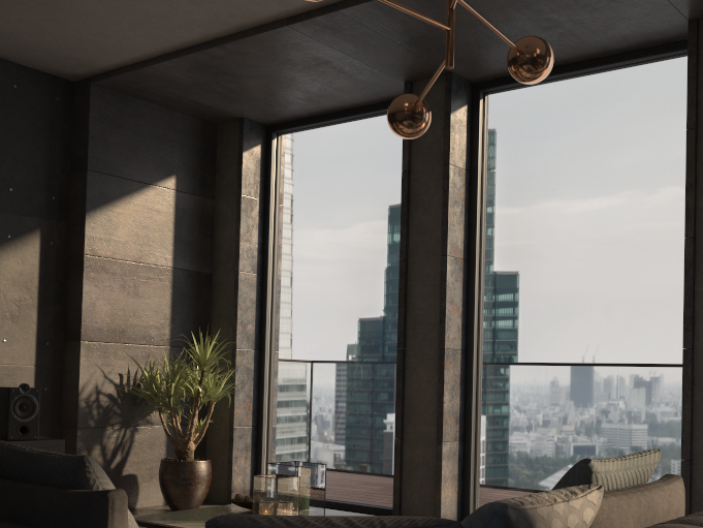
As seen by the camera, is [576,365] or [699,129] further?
[576,365]

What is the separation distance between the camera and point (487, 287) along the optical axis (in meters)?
6.04

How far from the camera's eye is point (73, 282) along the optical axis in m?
6.46

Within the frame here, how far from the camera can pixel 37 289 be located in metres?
6.33

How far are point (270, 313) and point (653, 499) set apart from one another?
4.87 m

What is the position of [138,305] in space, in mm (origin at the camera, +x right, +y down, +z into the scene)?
(-1565, 308, 6748)

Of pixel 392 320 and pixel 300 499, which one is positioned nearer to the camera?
pixel 300 499

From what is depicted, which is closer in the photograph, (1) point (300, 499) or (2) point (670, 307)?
(1) point (300, 499)

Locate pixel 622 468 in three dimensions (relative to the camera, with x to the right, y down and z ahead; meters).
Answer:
(0.80, 0.60, 2.64)

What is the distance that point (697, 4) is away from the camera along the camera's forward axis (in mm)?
4922

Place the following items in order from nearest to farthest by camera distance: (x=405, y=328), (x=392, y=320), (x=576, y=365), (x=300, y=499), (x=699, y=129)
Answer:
(x=300, y=499), (x=699, y=129), (x=576, y=365), (x=405, y=328), (x=392, y=320)

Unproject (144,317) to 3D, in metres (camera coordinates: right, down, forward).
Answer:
(-1.54, 0.40, 6.78)

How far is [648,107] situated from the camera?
217 inches

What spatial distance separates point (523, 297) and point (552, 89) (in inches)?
52.5

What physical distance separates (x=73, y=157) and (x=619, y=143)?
3736 mm

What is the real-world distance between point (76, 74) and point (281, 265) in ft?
6.61

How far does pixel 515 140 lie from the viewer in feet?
19.8

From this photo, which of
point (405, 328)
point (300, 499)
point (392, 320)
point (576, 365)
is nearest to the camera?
point (300, 499)

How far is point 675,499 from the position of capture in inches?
110

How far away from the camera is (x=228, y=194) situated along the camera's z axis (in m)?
7.32

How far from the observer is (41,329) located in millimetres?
6328

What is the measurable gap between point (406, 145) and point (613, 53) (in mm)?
1437

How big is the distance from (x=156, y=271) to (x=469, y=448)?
2.70 meters
